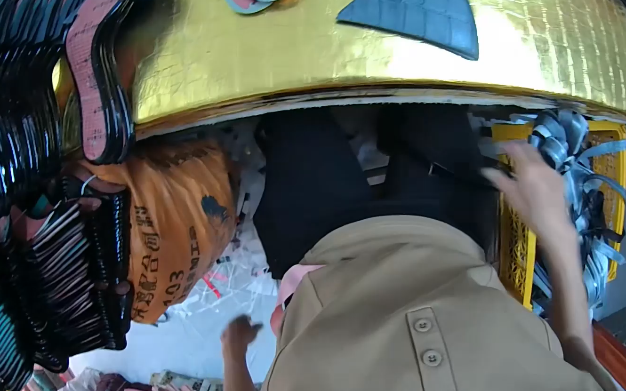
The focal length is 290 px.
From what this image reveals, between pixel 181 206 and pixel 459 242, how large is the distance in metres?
0.518

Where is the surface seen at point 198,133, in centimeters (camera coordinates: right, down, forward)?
(-42.7, -23.5, 100.9)

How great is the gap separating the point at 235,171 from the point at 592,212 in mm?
1086

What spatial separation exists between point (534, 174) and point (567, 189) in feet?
1.097

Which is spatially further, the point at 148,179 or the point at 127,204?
the point at 148,179

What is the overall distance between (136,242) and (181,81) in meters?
0.358

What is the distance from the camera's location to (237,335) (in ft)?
1.659

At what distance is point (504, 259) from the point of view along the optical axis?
517mm

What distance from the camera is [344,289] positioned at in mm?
256

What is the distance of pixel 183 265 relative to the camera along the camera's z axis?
565 mm

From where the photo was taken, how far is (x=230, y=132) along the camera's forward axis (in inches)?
39.51

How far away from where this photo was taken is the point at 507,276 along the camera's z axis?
1.688ft

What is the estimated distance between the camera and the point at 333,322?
20.5cm

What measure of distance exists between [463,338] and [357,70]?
0.234 meters

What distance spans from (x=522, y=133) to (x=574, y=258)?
0.246 m

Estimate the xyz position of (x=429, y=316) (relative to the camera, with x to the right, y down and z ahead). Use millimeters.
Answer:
(78, 82, 174)

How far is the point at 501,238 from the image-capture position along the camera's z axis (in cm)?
51.8

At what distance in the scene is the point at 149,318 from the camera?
1.782 feet

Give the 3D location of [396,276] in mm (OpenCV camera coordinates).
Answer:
(75, 73, 246)
